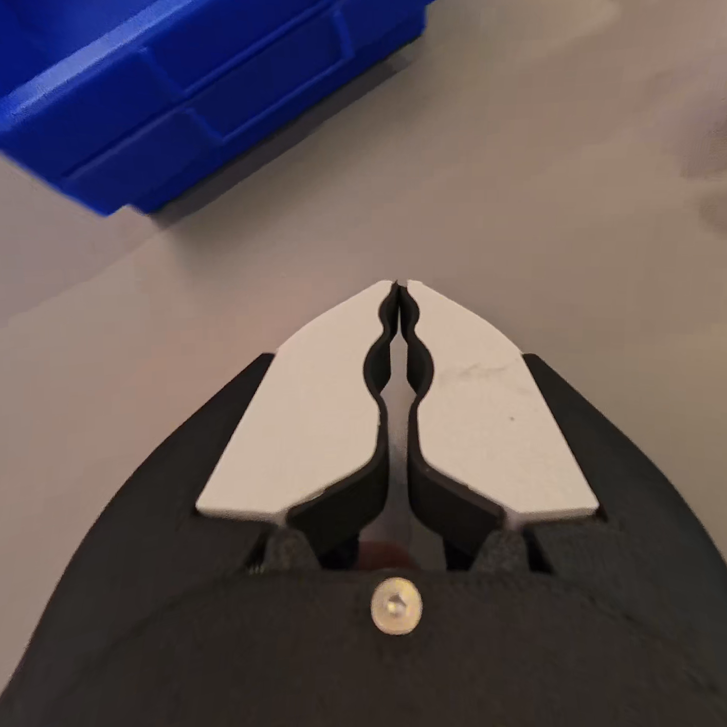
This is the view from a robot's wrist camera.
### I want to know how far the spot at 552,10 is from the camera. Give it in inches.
About 8 in

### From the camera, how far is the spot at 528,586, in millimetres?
About 52 mm

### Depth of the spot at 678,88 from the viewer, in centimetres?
About 16 cm

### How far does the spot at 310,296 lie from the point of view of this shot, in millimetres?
About 186 mm

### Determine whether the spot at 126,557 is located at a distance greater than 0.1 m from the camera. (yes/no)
No

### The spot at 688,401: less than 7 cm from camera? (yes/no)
No

